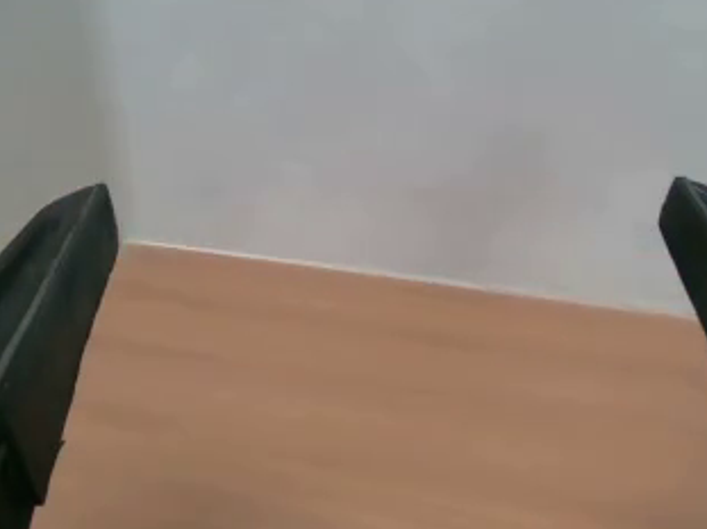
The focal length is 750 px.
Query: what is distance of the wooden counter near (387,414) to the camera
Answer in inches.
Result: roughly 30.0 inches
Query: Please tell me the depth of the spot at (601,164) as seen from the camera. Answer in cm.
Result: roughly 86.3 centimeters
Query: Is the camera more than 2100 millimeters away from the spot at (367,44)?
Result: no
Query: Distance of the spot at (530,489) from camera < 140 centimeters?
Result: yes
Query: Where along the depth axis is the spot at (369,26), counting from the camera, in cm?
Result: roughly 86.0 centimeters
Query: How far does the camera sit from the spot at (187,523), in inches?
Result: roughly 24.9 inches
